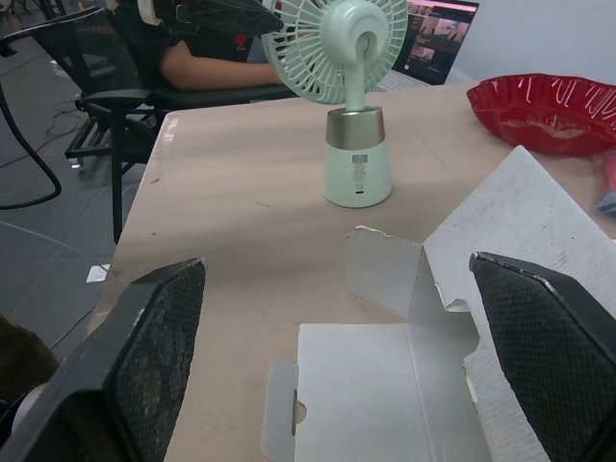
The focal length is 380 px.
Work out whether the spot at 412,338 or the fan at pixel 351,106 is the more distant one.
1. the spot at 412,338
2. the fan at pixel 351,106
2.
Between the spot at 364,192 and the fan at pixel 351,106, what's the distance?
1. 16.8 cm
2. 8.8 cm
2.
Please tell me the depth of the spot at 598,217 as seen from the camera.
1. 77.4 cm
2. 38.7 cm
2.
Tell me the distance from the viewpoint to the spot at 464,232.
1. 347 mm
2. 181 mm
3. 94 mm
2.
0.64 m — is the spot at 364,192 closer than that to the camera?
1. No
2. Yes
2.
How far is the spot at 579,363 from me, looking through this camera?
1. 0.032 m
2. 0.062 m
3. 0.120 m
2.
